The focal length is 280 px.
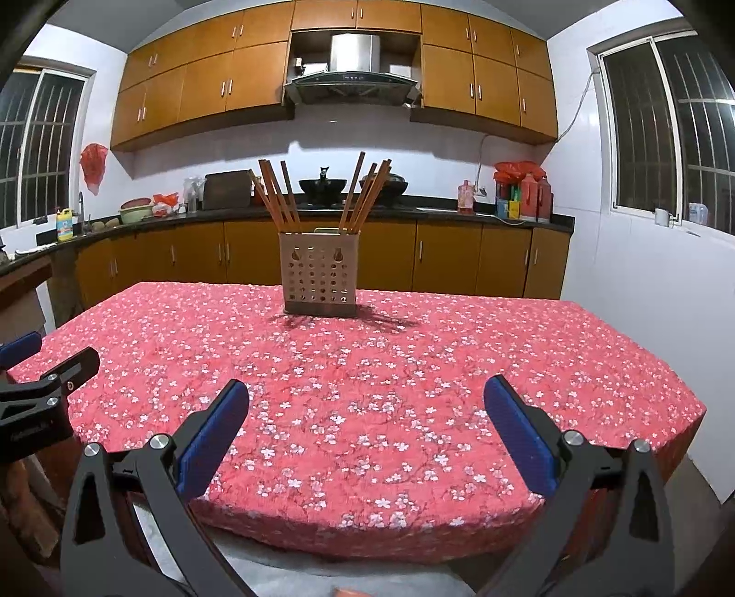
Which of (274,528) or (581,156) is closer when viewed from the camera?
(274,528)

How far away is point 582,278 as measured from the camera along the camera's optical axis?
1.544 meters

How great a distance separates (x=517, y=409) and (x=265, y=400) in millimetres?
261

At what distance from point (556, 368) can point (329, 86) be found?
6.264ft

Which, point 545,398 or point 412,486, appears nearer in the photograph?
point 412,486

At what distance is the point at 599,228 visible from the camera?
1.336m

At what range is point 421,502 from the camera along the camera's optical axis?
17.3cm

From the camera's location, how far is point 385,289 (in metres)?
1.711

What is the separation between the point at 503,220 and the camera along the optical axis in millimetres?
1587

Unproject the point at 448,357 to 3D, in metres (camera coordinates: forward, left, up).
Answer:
(0.376, -0.113, -0.081)

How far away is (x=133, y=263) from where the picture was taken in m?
1.484

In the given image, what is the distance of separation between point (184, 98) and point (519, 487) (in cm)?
249.6

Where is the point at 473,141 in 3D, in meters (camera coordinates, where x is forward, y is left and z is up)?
(1.935, -0.862, 1.274)

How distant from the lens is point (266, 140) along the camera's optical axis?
6.125 feet

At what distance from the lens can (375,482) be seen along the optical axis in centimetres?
19.2

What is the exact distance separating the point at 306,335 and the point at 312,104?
6.824 feet

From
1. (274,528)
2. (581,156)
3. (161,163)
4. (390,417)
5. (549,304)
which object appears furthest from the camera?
(161,163)

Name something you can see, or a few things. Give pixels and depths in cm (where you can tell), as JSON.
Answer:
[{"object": "beige perforated utensil holder", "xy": [320, 273], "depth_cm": 47.3}, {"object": "red flowered cloth", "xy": [391, 358], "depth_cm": 37.1}, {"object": "white wall", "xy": [643, 299]}]
